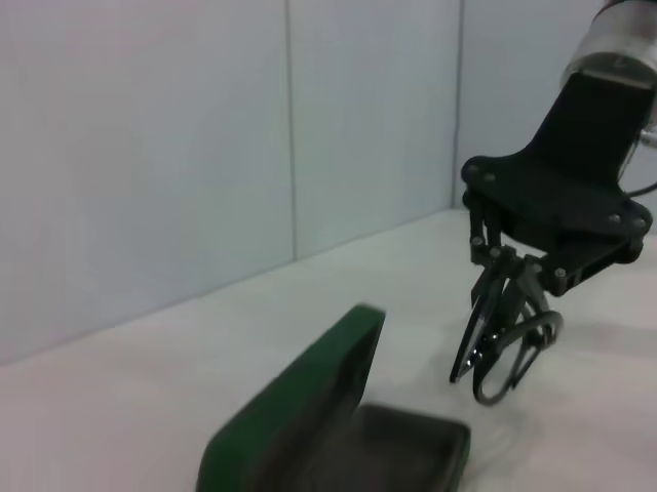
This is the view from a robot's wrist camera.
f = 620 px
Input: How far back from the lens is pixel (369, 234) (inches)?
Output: 31.0 in.
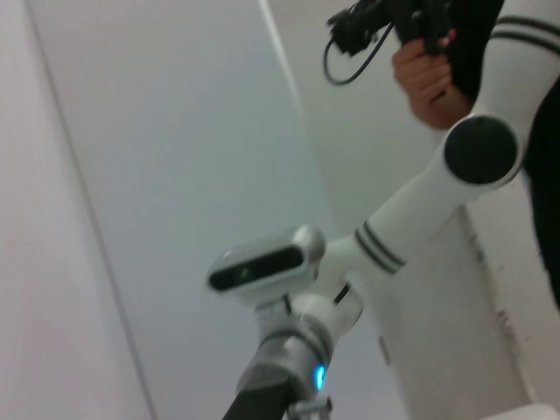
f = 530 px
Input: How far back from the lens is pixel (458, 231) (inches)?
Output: 76.2 in.
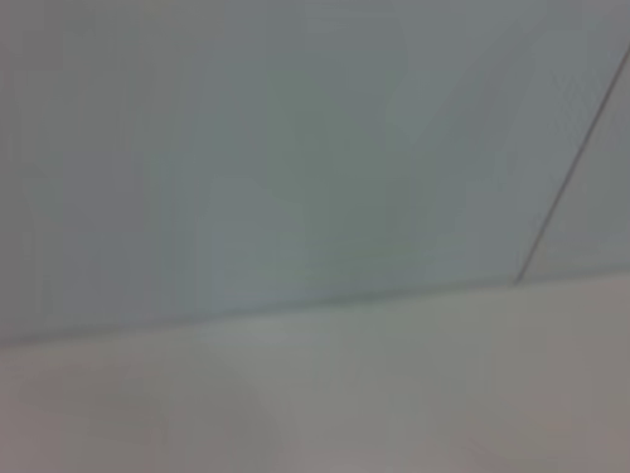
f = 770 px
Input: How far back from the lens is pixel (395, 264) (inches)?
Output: 18.3 in.
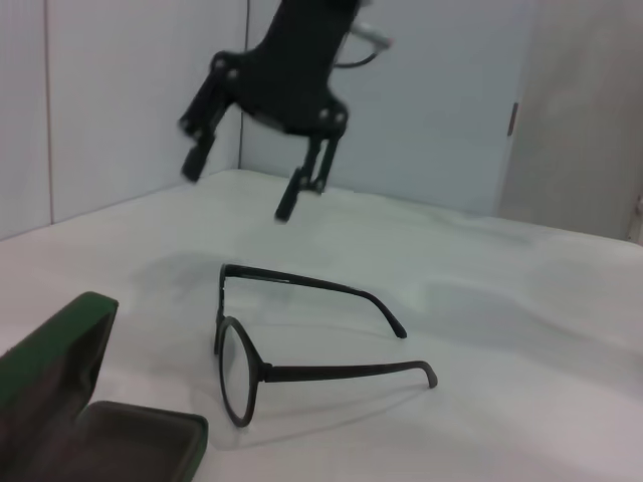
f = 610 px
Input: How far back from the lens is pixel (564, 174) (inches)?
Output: 73.5 in.
